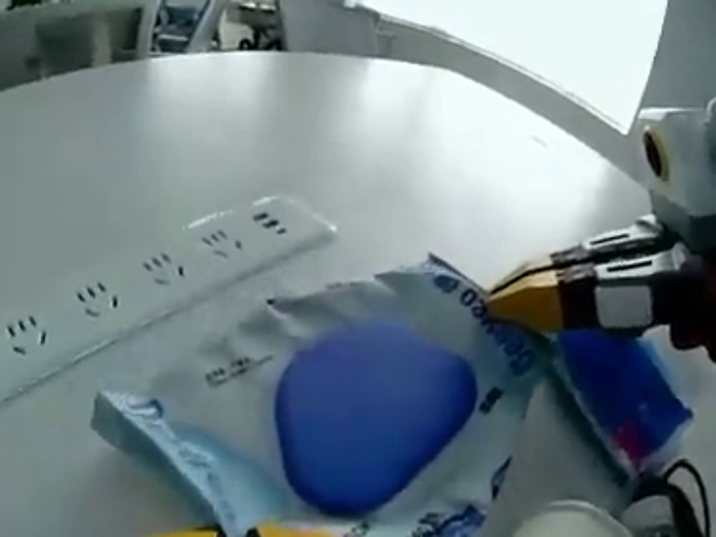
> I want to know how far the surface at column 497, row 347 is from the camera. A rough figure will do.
The surface at column 497, row 347 sits about 21 cm away.
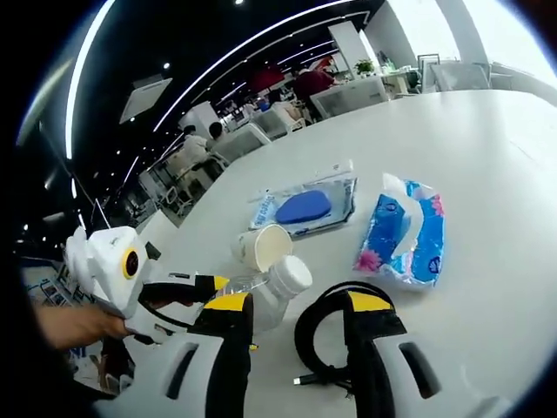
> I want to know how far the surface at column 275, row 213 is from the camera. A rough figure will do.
The surface at column 275, row 213 sits about 38 cm away.
